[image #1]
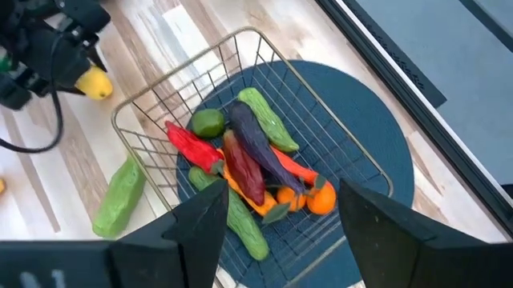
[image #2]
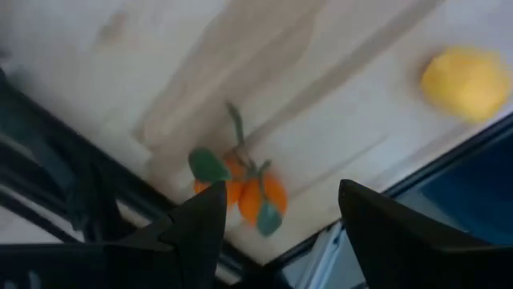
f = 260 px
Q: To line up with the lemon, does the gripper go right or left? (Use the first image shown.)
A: left
